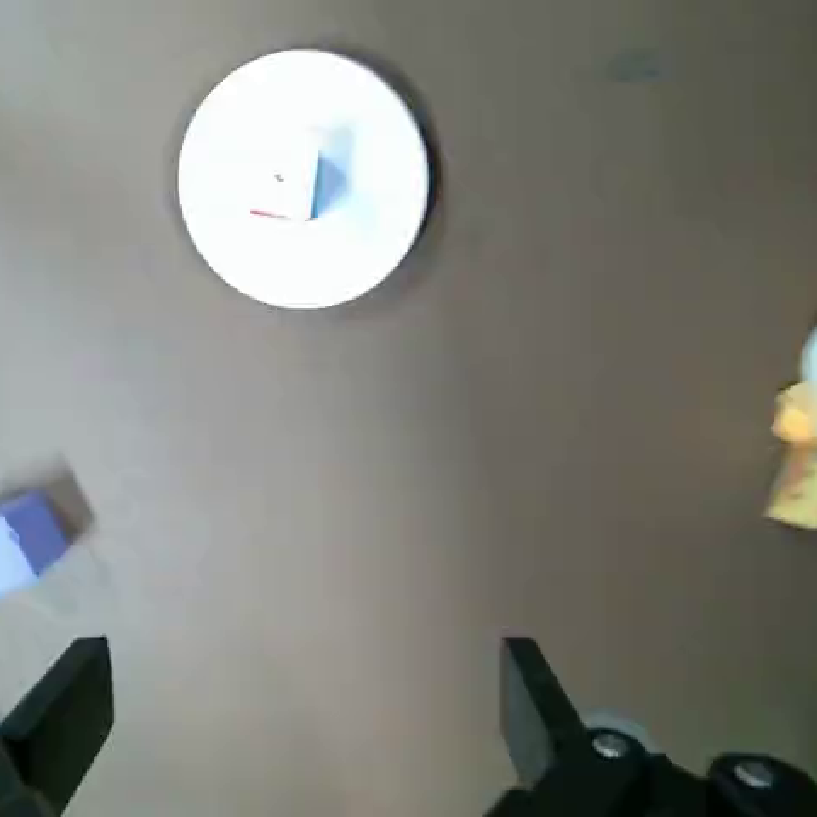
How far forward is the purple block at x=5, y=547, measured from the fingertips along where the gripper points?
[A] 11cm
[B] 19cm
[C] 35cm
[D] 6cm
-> C
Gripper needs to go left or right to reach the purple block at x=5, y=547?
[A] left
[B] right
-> A
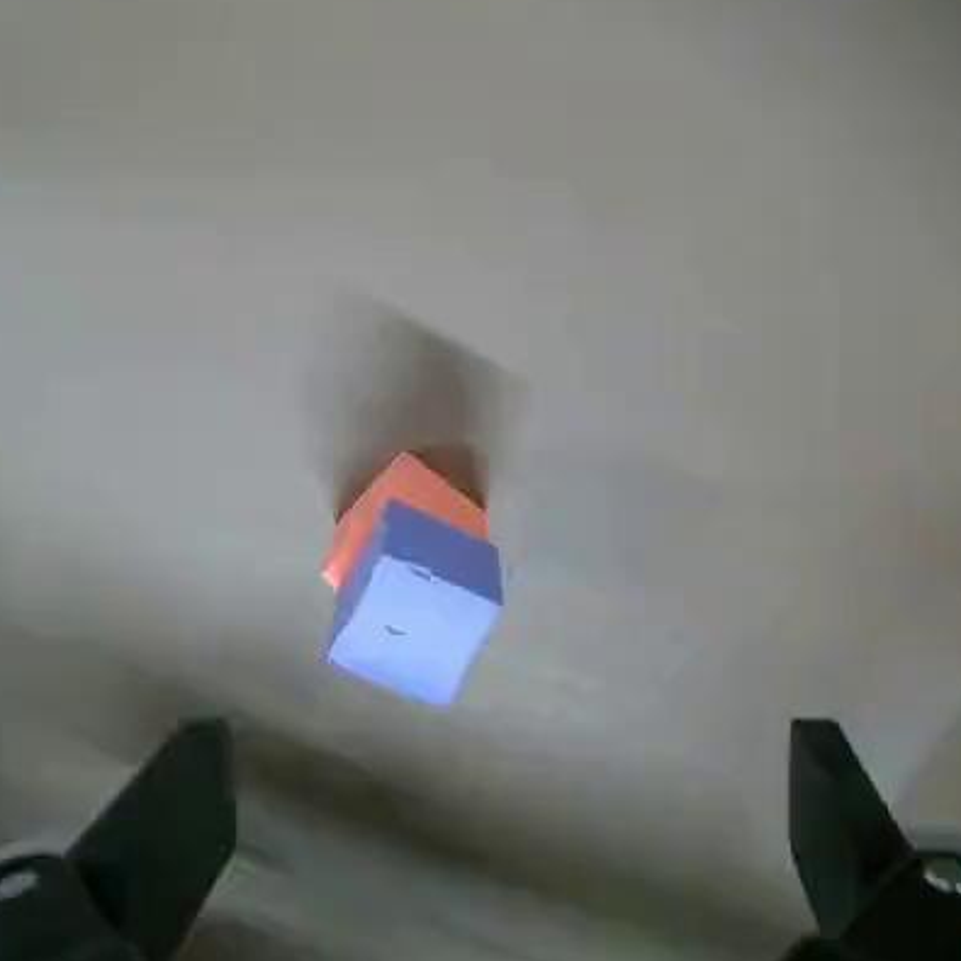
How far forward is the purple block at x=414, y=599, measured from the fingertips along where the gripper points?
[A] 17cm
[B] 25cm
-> B
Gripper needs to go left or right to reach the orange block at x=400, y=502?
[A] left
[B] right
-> A
